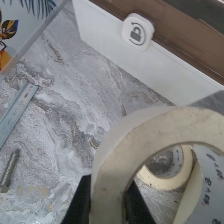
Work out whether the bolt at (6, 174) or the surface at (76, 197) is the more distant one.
the bolt at (6, 174)
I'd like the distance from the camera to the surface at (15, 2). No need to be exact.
32 cm
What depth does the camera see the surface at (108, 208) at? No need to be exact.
7 cm
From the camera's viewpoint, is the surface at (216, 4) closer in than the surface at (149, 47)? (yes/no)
yes
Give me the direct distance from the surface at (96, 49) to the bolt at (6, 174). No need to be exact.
31 cm
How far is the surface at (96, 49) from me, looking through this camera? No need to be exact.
35 cm
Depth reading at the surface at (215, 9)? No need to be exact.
16 cm
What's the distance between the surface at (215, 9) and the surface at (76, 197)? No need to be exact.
22 cm
